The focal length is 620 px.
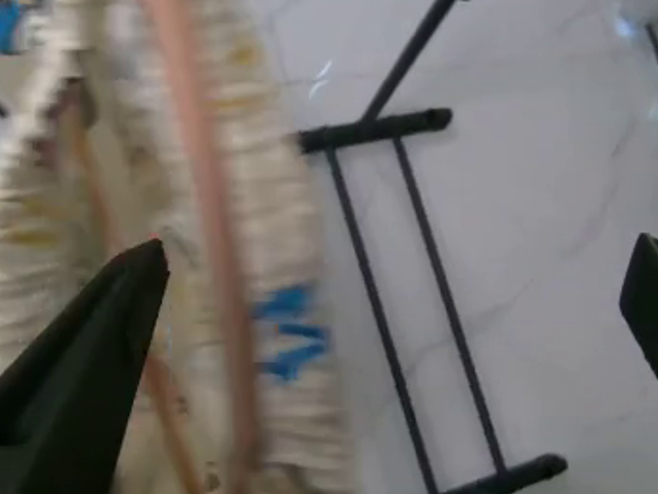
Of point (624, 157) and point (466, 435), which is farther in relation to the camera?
point (624, 157)

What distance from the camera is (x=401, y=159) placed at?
1.26 metres

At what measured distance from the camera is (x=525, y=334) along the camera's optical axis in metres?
1.23

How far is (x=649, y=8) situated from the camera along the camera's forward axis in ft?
4.70

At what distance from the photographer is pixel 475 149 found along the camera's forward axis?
1.31 m

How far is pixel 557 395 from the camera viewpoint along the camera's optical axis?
121.7cm

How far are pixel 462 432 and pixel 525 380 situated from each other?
172mm

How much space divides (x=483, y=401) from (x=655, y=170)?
2.297 ft

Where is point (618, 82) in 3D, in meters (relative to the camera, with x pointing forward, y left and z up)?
(1.440, -0.683, 0.386)

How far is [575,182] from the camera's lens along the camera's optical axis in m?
1.35

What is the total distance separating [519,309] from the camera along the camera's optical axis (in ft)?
4.08

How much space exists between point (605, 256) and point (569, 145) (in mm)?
259

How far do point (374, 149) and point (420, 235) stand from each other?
0.20 meters

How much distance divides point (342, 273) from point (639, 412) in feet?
2.29

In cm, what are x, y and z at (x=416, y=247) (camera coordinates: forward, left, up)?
(122.1, -17.4, -0.1)

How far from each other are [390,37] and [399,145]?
24.8 centimetres

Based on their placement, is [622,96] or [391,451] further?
[622,96]

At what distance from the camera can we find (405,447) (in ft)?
3.67

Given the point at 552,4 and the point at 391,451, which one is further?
the point at 552,4

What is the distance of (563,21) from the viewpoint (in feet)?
4.74

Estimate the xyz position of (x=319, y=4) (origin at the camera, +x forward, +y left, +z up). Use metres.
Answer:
(1.301, 0.019, 0.502)
